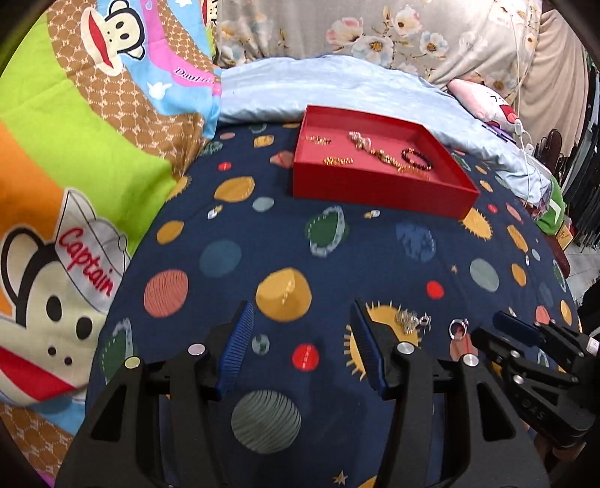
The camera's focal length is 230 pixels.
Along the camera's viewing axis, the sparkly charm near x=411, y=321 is 174mm out.
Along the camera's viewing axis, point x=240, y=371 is 143mm out.
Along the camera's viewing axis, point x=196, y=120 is 325mm out.
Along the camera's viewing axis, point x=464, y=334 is 163mm out.
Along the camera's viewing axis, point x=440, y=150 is 318mm out.
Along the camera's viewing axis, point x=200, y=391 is 57mm out.
